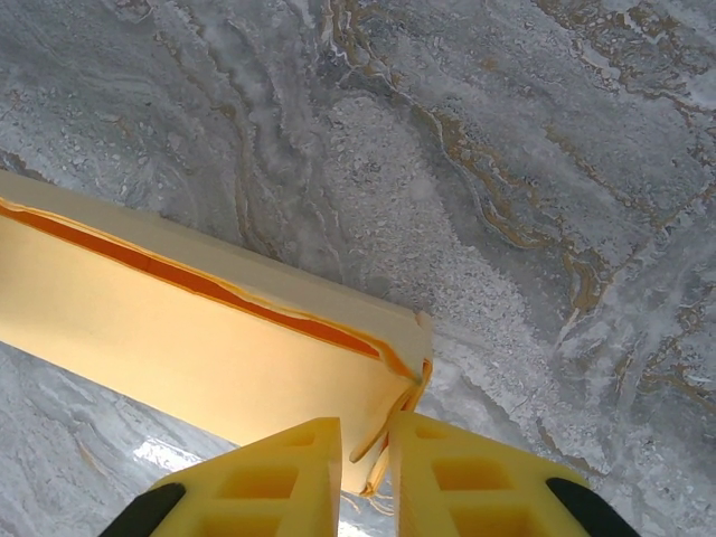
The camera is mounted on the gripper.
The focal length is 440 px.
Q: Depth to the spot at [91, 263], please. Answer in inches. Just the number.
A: 4.5
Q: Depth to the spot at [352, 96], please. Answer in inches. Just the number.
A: 9.1
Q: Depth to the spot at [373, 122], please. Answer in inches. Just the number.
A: 9.1
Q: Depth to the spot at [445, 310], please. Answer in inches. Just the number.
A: 8.6
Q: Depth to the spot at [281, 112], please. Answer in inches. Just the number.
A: 9.3
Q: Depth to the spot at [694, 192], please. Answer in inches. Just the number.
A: 8.3
